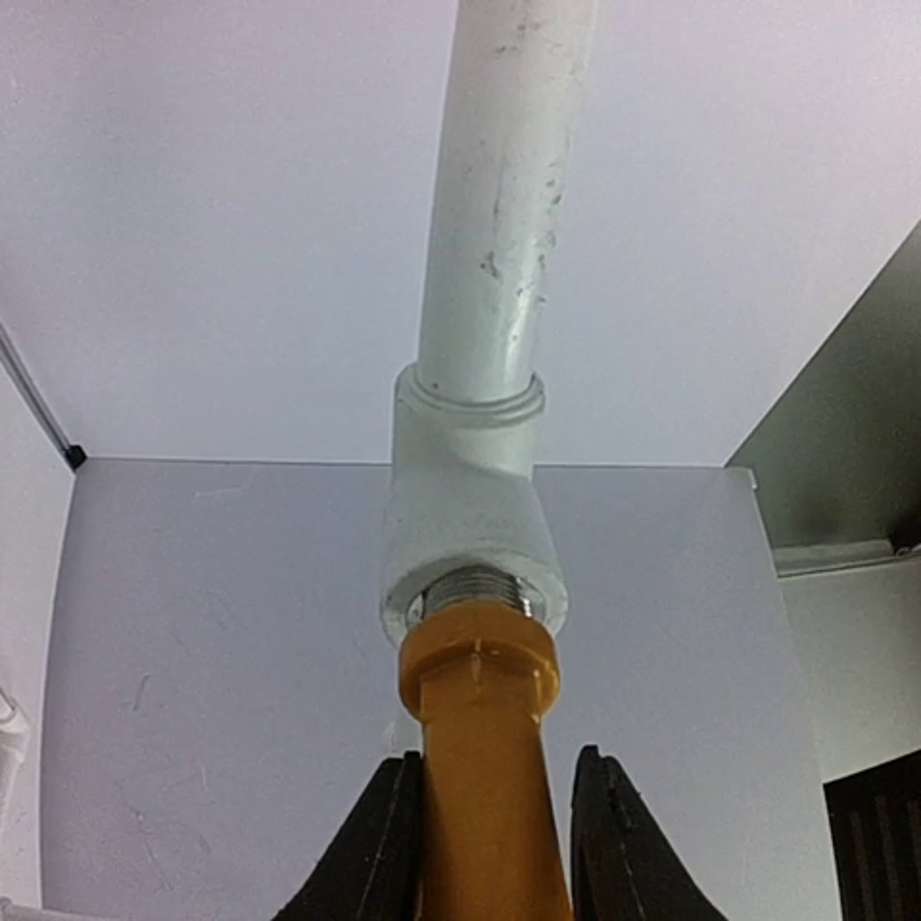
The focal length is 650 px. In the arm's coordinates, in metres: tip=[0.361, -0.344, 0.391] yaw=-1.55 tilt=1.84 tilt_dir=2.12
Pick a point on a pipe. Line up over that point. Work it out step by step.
Pipe: at (519, 48)
Where the gripper would land: (422, 789)
Offset right in the image ≈ 0.002 m
Offset up in the image ≈ -0.121 m, after correcting for the viewing angle (in raw pixels, the point is above the landing spot)
Image right, in the arm's axes = (cos(yaw), sin(yaw)) = (cos(-1.55), sin(-1.55)) = (0.021, -1.000)
Image up, in the arm's axes = (-sin(yaw), cos(yaw)) = (1.000, 0.021)
Move = offset right · image right + offset up · image up = 0.002 · (0.021, -1.000) + (-0.121) · (1.000, 0.021) = (-0.121, -0.005) m
New position = tip + move = (0.361, -0.344) + (-0.121, -0.005) = (0.240, -0.349) m
Length of the move = √((-0.121)² + (-0.005)²) = 0.121 m
Already lined up (within 0.02 m)? 0.121 ≥ 0.02, so no
